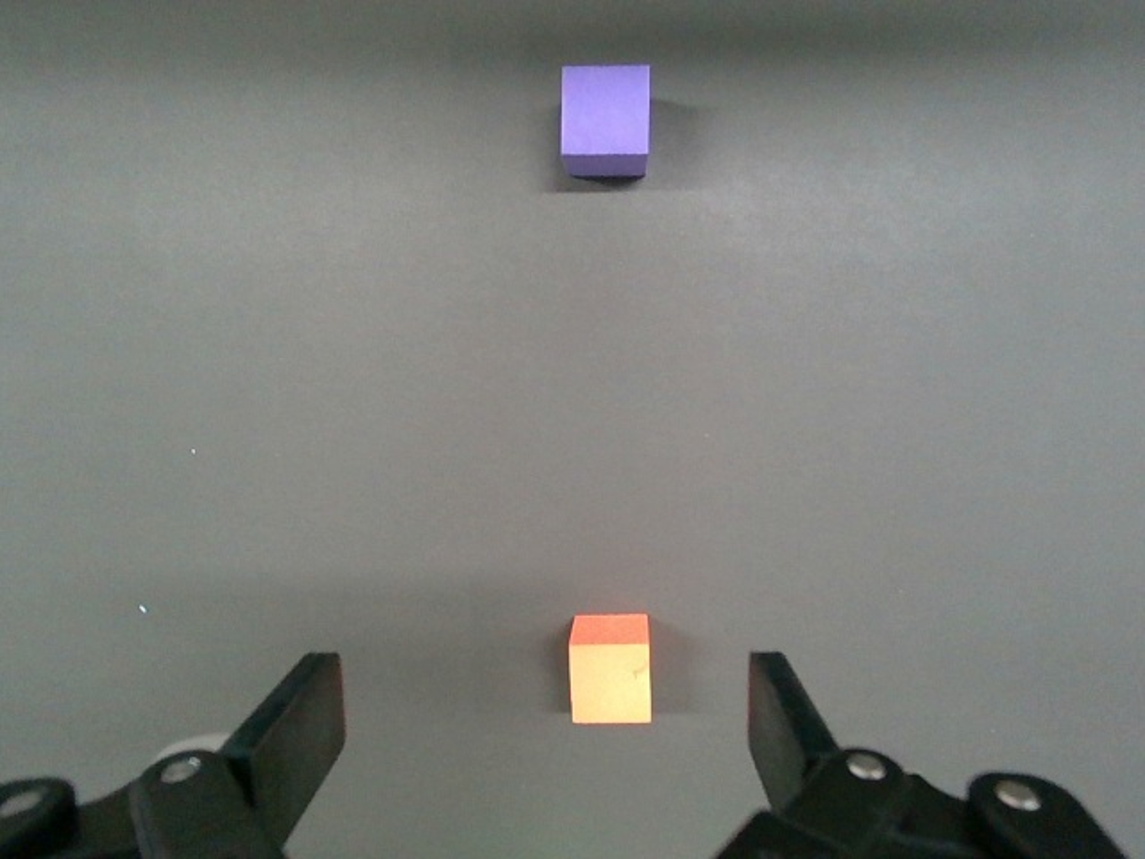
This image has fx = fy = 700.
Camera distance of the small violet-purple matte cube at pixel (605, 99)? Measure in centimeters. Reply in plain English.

The small violet-purple matte cube at pixel (605, 99) has a depth from the camera of 48.0cm.

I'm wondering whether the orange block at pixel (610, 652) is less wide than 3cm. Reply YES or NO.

NO

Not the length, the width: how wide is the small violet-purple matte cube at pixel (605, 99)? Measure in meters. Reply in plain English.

The width across the small violet-purple matte cube at pixel (605, 99) works out to 0.060m.

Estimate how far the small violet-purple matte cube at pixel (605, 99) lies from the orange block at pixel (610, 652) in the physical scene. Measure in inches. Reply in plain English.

The Euclidean distance from the orange block at pixel (610, 652) to the small violet-purple matte cube at pixel (605, 99) measures 15.8in.

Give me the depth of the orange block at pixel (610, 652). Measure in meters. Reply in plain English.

In camera coordinates, the orange block at pixel (610, 652) has a depth of 0.523m.

